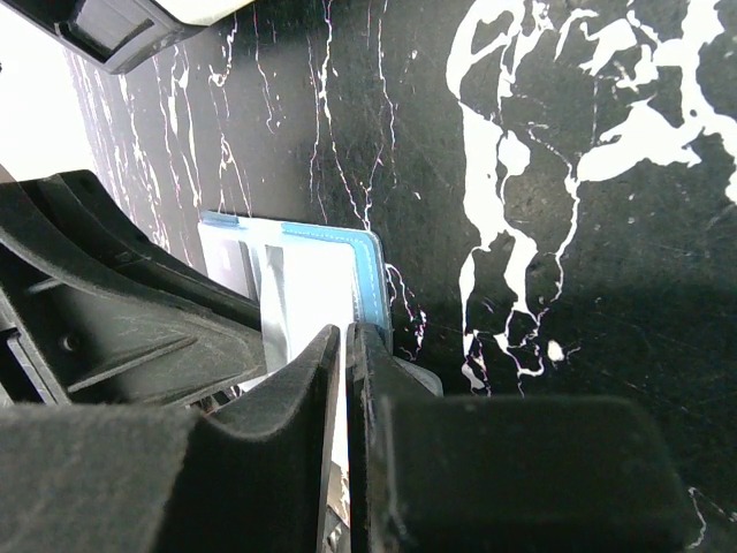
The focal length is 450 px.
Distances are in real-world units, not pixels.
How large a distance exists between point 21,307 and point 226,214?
99 millimetres

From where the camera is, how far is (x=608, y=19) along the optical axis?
0.073m

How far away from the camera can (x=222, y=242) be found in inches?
9.12

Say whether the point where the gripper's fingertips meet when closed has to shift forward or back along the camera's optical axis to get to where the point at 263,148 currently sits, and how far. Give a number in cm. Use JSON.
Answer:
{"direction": "forward", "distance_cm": 3.1}

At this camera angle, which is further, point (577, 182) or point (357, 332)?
point (357, 332)

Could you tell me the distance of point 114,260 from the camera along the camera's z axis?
18.3 centimetres

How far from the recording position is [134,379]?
18.1 centimetres

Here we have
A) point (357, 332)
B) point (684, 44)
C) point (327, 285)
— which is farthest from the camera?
point (327, 285)

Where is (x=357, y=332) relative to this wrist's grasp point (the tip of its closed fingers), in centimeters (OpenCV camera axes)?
(0.4, -0.1, -0.9)

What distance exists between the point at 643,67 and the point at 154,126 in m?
0.294

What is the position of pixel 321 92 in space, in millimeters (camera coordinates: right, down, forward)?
(-15, -58, 139)

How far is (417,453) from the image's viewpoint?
3.8cm

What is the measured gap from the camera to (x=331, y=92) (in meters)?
0.136

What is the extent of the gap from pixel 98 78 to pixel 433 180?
396mm

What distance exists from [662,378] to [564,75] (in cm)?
5.8

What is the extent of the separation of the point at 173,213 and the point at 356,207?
21.7 cm

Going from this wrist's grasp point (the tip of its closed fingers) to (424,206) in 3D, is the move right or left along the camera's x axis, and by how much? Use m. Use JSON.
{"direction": "right", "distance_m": 0.022}

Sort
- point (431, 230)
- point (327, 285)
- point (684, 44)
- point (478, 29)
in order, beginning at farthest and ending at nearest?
point (327, 285) > point (431, 230) > point (478, 29) > point (684, 44)

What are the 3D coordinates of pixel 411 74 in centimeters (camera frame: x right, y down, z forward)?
(1.0, -5.0, 10.9)

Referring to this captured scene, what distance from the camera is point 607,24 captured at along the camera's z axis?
7.3cm

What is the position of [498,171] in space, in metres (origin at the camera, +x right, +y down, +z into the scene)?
(0.028, -0.024, 0.098)

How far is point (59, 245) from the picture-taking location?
0.161 m

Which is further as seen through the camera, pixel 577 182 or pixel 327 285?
pixel 327 285

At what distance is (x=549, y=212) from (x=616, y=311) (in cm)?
2.3

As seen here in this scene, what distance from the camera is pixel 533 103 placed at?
8.7cm

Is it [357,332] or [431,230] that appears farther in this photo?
[357,332]

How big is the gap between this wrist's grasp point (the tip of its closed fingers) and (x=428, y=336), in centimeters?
3.1
